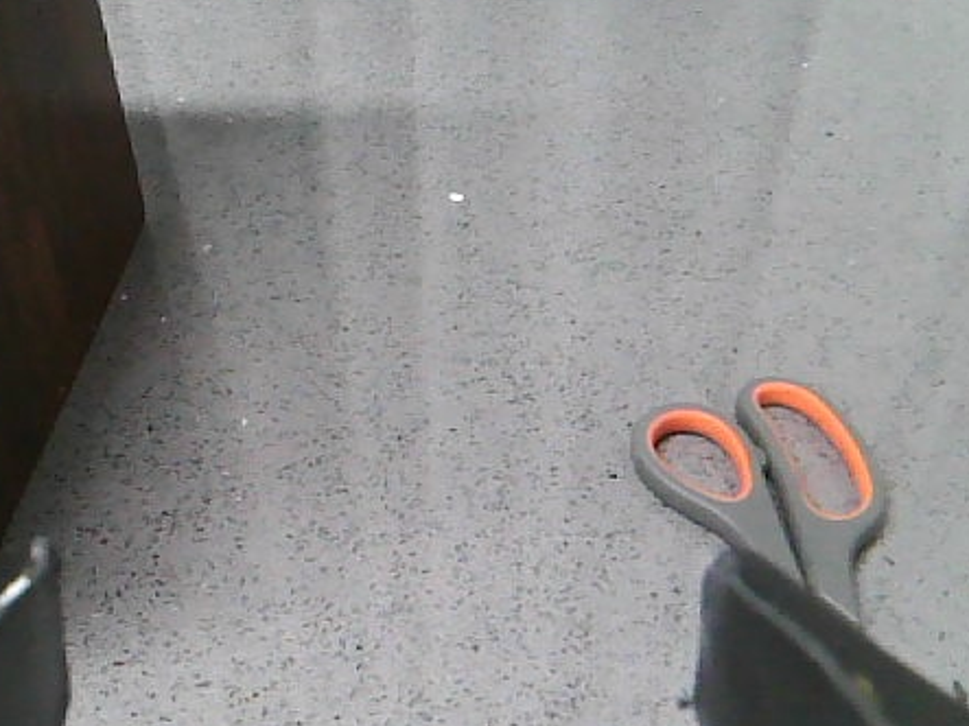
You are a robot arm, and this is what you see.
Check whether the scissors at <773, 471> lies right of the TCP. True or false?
True.
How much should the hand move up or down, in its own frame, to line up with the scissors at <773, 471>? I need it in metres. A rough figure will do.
Down by 0.10 m.
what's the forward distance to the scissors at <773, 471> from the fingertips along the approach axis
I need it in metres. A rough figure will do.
Roughly 0.22 m.
